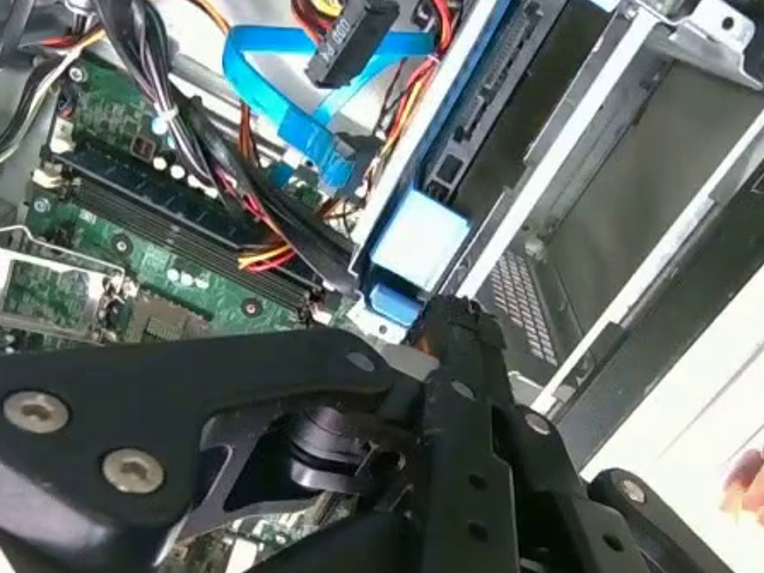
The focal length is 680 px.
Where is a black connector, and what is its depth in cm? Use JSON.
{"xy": [370, 14], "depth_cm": 15.7}
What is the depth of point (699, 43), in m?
0.196
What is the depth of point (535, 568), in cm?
9.4
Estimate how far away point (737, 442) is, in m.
0.444
